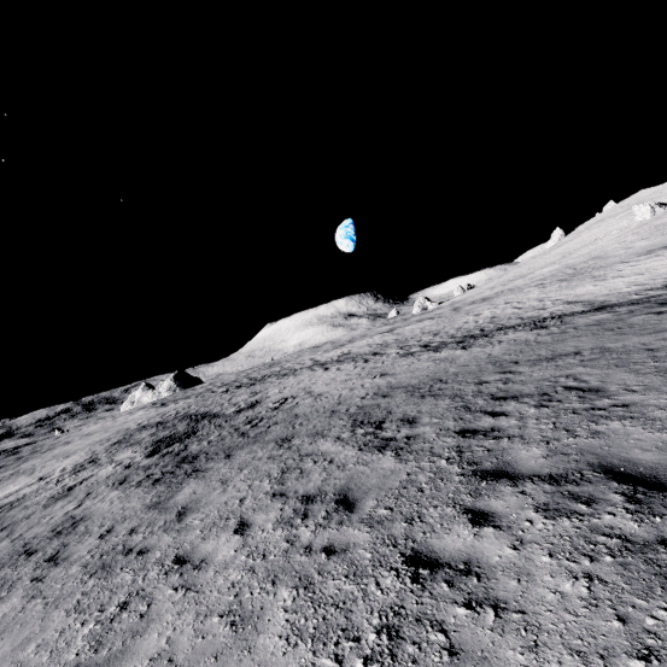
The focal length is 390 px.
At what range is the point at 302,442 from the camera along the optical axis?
11407 mm

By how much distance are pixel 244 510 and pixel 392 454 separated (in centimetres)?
320

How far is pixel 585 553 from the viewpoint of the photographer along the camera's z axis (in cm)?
385

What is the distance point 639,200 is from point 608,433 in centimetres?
7471

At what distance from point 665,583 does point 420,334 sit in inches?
1316

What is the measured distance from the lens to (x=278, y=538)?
6.05 meters

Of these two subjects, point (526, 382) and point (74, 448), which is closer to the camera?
point (526, 382)

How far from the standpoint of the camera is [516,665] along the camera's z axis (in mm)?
2950

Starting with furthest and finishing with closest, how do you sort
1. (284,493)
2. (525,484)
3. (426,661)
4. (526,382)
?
(526,382)
(284,493)
(525,484)
(426,661)

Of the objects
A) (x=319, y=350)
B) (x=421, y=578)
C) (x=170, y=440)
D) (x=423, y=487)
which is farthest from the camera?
(x=319, y=350)

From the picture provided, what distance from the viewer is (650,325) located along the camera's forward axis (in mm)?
12597

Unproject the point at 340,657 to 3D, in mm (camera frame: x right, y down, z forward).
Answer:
(65, 2949, 3496)

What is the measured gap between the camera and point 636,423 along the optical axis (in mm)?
6202

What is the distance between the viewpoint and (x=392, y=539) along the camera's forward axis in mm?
5080

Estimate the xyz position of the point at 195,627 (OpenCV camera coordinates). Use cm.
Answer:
(-161, 347, 452)

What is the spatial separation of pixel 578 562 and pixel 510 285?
192 feet

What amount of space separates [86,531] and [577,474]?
10536 mm

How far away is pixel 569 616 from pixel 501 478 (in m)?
2.65

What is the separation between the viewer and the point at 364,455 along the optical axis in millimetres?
8619

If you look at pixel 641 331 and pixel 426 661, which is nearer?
pixel 426 661

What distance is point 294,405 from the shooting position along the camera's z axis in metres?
18.4

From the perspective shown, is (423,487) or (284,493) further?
(284,493)

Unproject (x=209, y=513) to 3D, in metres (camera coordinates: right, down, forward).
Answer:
(-2.59, 3.76, 8.02)
